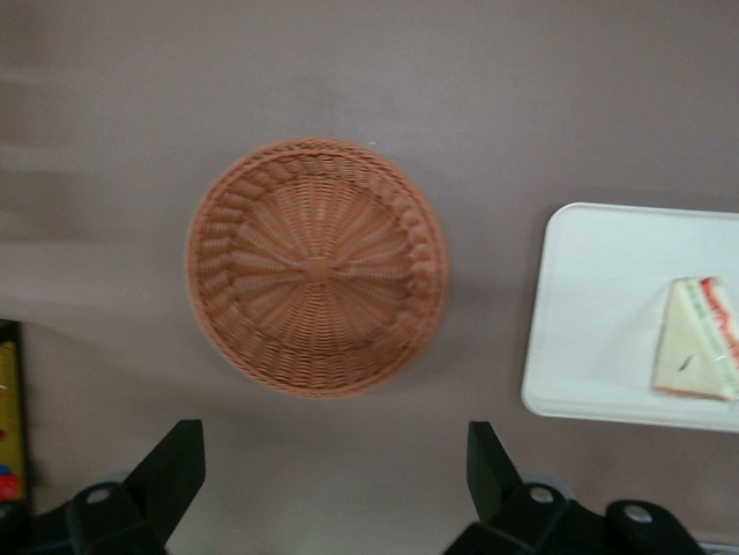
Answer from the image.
Query: Now find how far the spot at pixel (700, 134) is from the spot at pixel (43, 394). Measure in m. Just the number.
Result: 0.879
Query: Now find how far the spot at pixel (111, 79) is from the spot at pixel (686, 46). Measure in m. Just the number.
Result: 0.641
Query: Now find how far the spot at pixel (139, 140) is from the spot at pixel (181, 140). Measure in m. Just the number.
Result: 0.052
Query: 0.4 m: is the spot at pixel (43, 394) farther than that from the camera?
Result: yes
Query: Depth reading at the spot at pixel (686, 46)? Measure in m. Just the number.
Result: 0.478
Query: Please tell me the depth of the spot at pixel (700, 134) as seen from the camera. Measure in m. Just the number.
Result: 0.495
Query: depth of the spot at pixel (111, 79)
Measure in m. Just the number.
Result: 0.517
Query: At what distance from the camera does the spot at pixel (217, 433) appear? Measure in m. Just the number.
Result: 0.604
